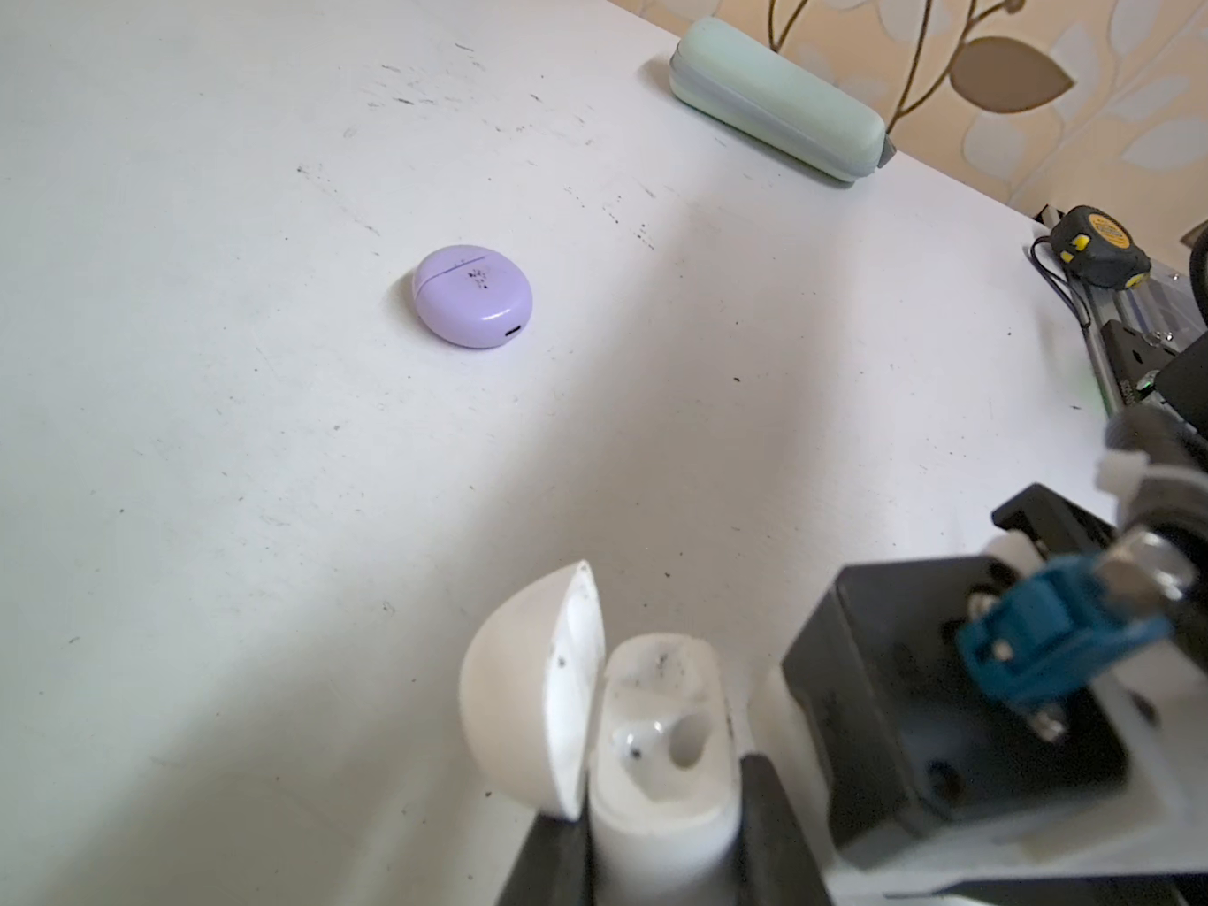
[request] Given that the closed lilac case at <472, 295> won't move, must the open white charging case at <665, 805> go left or right to reach it?
[reply] left
[request] Which way, closer to the camera or farther from it, must the closed lilac case at <472, 295> be carried to arrive at the open white charging case at <665, 805>?
[reply] closer
[request] Hey, in this wrist-cam shot, is the closed lilac case at <472, 295> down or up from the open white charging case at <665, 805>?
[reply] up
[request] Is the closed lilac case at <472, 295> less than 2.3 cm wide from edge to edge?
[reply] nope
